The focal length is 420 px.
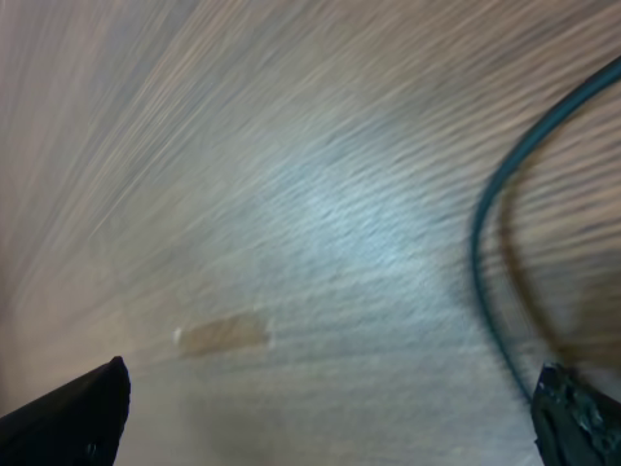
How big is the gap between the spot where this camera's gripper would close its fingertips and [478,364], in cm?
5.0

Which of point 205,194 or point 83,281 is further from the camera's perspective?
point 83,281

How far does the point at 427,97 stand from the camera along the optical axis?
4.80 inches

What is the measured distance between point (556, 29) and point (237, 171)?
13.4cm

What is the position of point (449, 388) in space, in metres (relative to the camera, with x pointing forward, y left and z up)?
(0.127, -0.043, -0.048)

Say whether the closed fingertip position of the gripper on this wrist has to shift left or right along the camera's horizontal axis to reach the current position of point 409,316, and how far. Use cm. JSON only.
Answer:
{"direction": "right", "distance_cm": 2.7}

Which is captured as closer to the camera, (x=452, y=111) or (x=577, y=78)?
(x=577, y=78)

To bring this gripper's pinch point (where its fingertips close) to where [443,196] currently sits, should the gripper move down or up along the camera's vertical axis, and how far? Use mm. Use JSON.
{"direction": "up", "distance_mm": 45}

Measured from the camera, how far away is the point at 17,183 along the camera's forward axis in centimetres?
47.6

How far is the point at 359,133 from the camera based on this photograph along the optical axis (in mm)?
141

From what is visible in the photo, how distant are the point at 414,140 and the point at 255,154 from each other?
0.255 feet

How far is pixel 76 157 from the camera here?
0.34 meters

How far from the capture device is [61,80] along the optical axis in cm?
34.4

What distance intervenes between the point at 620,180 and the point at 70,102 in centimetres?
36.6

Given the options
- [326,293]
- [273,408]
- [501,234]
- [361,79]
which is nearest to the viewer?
[501,234]

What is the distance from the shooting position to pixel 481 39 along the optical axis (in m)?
0.11

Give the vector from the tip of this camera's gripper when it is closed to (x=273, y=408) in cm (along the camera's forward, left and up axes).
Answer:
(9.6, 2.1, -4.5)

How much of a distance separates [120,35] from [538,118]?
0.25 meters

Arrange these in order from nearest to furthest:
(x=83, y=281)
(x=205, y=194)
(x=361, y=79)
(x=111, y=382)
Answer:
1. (x=111, y=382)
2. (x=361, y=79)
3. (x=205, y=194)
4. (x=83, y=281)

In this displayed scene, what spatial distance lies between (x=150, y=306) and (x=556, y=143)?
244 mm

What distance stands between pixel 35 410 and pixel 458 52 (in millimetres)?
125

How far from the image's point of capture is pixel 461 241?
11.9 centimetres

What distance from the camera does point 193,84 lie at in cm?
20.9

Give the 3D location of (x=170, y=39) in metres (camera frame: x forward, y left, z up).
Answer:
(0.220, 0.072, 0.100)

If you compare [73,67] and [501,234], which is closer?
[501,234]

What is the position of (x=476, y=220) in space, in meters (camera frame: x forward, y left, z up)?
(0.115, -0.047, 0.003)

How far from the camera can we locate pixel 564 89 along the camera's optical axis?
0.10 m
